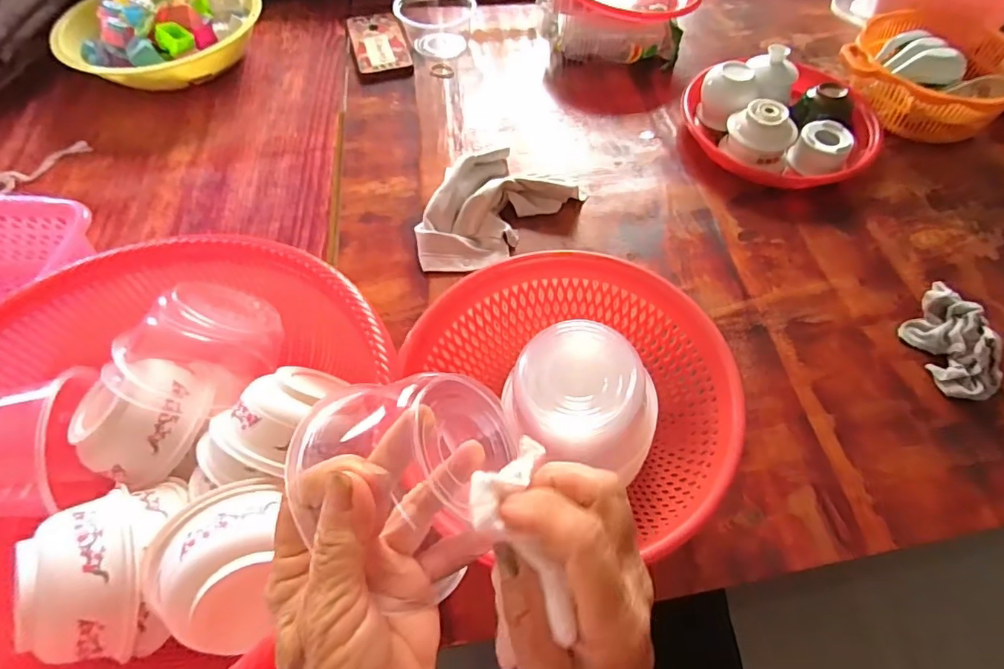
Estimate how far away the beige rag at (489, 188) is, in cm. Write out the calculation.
Edge pixels: (424, 271), (549, 176)
Actual size ≈ 17.6 cm
Size in pixels = √((549 − 424)² + (271 − 176)²) = 157 px
Focal length ≈ 520 px
Distance from the camera = focal length × actual size / size in pixels = 520 × 17.6 / 157 = 58.3 cm
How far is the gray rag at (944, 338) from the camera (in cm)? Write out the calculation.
Edge pixels: (923, 294), (998, 391)
Actual size ≈ 11.9 cm
Size in pixels = √((998 − 923)² + (391 − 294)²) = 123 px
Distance from the camera = focal length × actual size / size in pixels = 520 × 11.9 / 123 = 50.3 cm
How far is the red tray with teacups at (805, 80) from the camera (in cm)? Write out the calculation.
Edge pixels: (686, 130), (878, 121)
Actual size ≈ 24.5 cm
Size in pixels = √((878 − 686)² + (130 − 121)²) = 192 px
Distance from the camera = focal length × actual size / size in pixels = 520 × 24.5 / 192 = 66.4 cm
